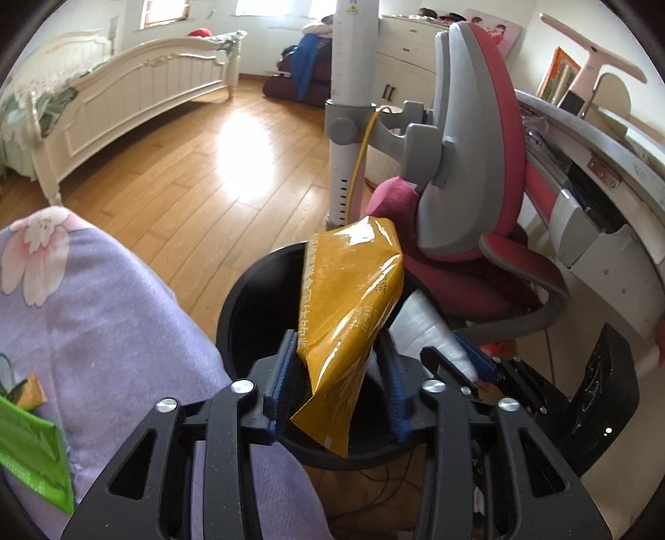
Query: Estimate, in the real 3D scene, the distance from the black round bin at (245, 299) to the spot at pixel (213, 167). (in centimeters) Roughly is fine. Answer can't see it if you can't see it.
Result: 113 centimetres
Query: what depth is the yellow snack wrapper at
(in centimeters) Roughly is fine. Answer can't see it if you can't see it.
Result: 10 centimetres
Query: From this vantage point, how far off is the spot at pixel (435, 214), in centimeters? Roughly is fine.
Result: 38 centimetres
